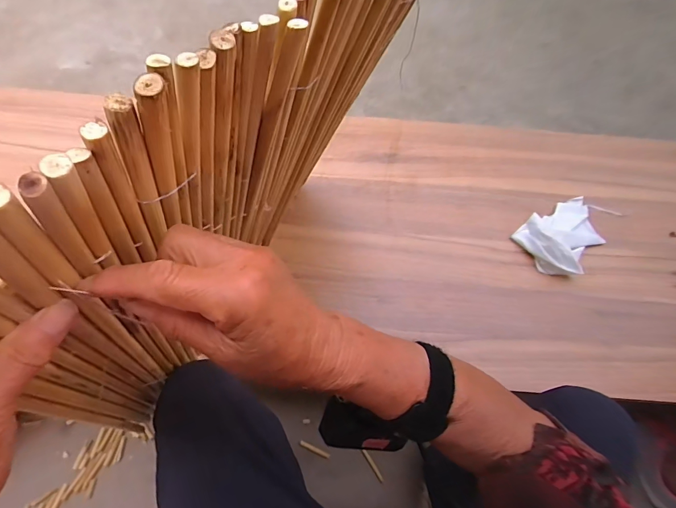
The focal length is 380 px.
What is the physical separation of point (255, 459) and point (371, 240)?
0.35 m

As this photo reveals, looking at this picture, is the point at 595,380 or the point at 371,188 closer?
the point at 595,380

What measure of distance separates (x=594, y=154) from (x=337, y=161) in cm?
42.2

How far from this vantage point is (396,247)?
2.020ft

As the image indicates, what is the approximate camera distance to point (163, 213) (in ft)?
0.72

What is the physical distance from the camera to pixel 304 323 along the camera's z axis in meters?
0.21

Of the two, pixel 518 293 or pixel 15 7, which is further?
pixel 15 7

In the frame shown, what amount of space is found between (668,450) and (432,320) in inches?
17.30

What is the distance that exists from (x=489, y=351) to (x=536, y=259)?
0.16 m

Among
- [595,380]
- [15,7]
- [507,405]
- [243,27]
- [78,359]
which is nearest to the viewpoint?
[243,27]

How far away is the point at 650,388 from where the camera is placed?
1.709ft

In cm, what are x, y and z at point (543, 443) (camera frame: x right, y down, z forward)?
(14.1, 13.0, 26.0)

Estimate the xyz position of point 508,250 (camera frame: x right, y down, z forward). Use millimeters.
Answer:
(268, -5, 595)

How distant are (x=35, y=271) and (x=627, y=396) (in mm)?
669

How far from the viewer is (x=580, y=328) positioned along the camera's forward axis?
1.810 feet

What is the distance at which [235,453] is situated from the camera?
399 millimetres

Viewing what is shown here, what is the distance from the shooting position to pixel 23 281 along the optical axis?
0.534 ft

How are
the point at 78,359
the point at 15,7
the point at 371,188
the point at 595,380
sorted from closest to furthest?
the point at 78,359
the point at 595,380
the point at 371,188
the point at 15,7

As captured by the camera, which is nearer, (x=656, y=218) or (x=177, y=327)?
(x=177, y=327)

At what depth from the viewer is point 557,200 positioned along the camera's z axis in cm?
62.6

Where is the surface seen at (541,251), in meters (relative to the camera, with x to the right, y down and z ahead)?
(0.311, -0.004, 0.577)

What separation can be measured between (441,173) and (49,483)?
898 millimetres

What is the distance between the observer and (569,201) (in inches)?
24.24
